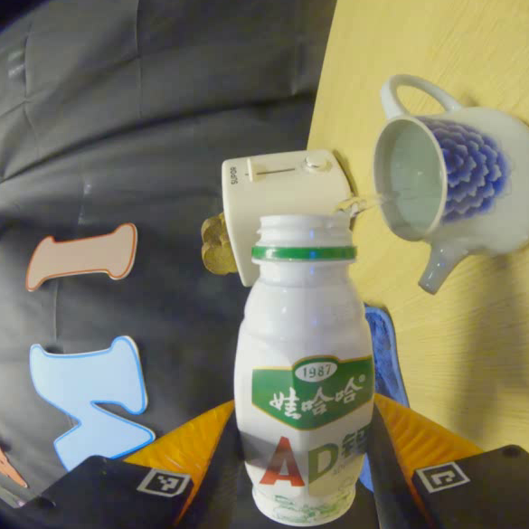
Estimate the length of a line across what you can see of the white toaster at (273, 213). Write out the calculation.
True size ≈ 16.4 cm
Edges: (226, 226), (351, 192)
Apparent size = √((351 − 226)² + (226 − 192)²) = 130 px
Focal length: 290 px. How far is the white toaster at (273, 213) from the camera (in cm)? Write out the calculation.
Depth = focal length × true size / apparent size = 290 × 16.4 / 130 = 36.6 cm
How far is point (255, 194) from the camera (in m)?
0.341
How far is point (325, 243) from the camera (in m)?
0.096
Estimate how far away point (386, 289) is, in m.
0.336
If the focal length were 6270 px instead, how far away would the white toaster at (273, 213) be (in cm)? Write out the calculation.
Depth = focal length × true size / apparent size = 6270 × 16.4 / 130 = 791.0 cm
